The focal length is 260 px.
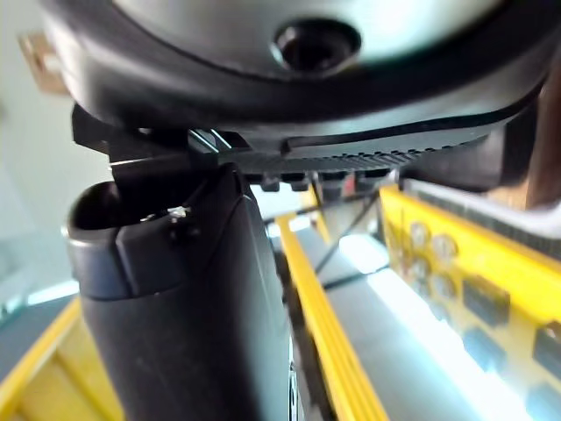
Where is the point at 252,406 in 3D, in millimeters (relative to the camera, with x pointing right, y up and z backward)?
(-9, -51, -71)

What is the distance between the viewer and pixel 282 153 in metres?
0.082

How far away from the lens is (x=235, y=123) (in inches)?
2.31

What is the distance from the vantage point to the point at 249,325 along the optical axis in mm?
69

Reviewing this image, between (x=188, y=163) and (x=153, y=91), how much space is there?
0.055 ft

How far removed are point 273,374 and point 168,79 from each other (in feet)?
0.269

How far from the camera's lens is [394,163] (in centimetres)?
9.3

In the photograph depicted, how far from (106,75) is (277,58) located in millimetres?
35

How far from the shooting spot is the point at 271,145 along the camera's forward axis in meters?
0.075

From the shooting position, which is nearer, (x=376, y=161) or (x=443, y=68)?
(x=443, y=68)

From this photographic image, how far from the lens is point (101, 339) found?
0.055m

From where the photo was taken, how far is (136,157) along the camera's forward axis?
0.212ft

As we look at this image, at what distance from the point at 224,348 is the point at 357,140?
6.2 cm

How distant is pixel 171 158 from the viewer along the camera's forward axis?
0.064 meters

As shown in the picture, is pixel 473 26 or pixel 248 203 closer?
pixel 473 26

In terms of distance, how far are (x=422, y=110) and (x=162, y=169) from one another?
6.1 centimetres

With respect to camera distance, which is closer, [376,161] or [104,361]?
[104,361]

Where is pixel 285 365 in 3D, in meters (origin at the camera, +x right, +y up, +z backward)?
(0.000, -0.052, -0.092)

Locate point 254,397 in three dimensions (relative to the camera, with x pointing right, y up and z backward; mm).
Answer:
(-8, -48, -70)

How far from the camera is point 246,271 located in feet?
0.227
